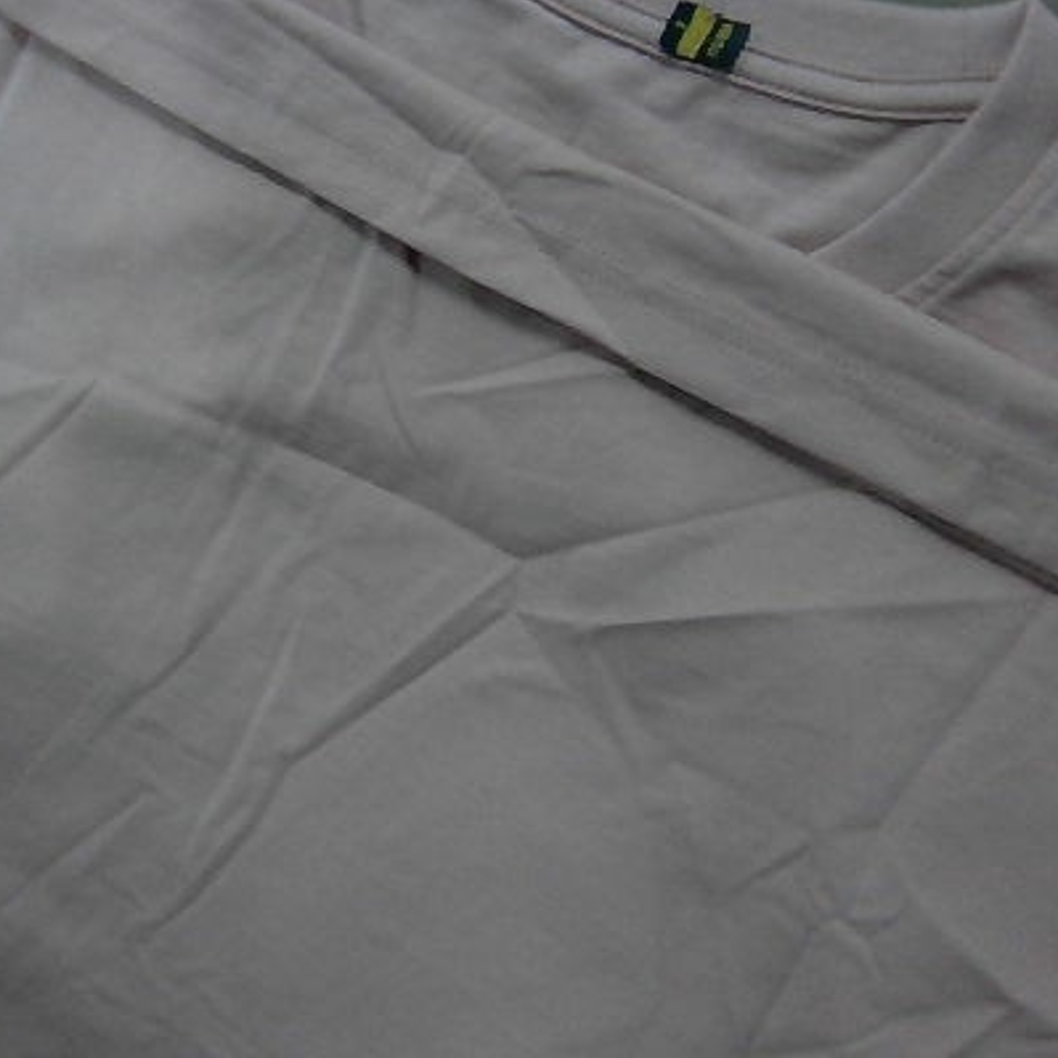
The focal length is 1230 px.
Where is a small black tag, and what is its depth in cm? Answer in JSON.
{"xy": [698, 35], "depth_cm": 26.9}
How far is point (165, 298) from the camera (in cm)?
30.5
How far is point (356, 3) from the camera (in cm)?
29.5
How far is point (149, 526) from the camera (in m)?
0.303
